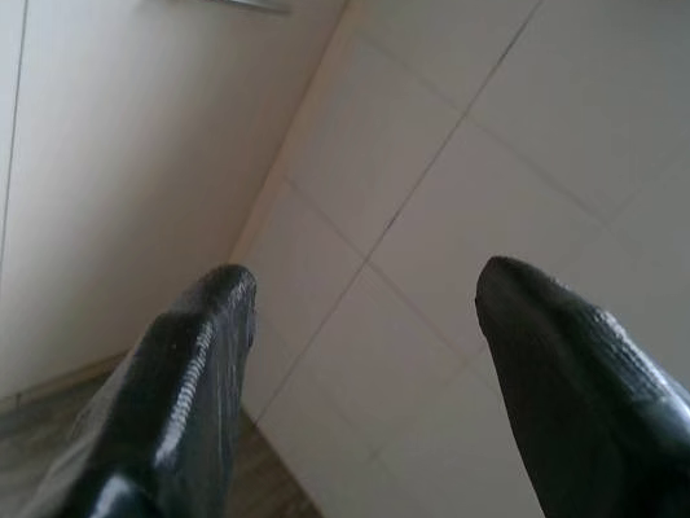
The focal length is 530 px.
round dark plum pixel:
not found
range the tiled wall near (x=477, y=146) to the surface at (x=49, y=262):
20.8 inches
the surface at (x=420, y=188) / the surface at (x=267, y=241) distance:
11.8 inches
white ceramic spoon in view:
no
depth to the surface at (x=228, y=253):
34.9 inches
